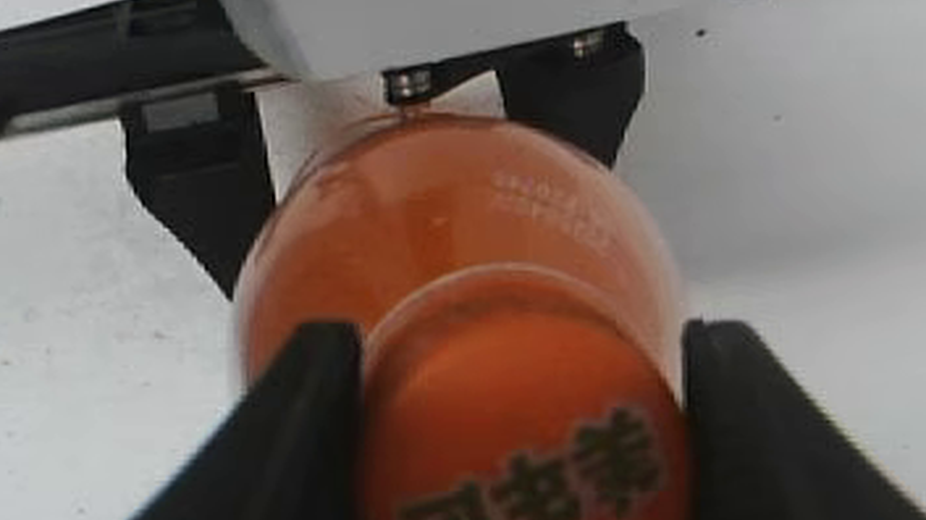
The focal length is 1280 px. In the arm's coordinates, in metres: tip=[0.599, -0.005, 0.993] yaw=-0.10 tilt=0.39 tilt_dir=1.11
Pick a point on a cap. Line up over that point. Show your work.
Cap: pixel (523, 487)
Spot straight below the gripper: (526, 419)
Offset right in the picture ≈ -0.003 m
Offset up in the picture ≈ 0.001 m
Picture right, in the arm's axes = (cos(yaw), sin(yaw)) = (cos(-0.10), sin(-0.10)) = (0.995, -0.100)
Picture up, in the arm's axes = (-sin(yaw), cos(yaw)) = (0.100, 0.995)
Move = offset right × picture right + offset up × picture up = -0.003 × (0.995, -0.100) + 0.001 × (0.100, 0.995) = (-0.003, 0.001) m
Goal = tip + move = (0.599, -0.005) + (-0.003, 0.001) = (0.596, -0.004) m
Length of the move = √((-0.003)² + 0.001²) = 0.003 m
Already lined up (within 0.02 m)? 0.003 < 0.02, so yes
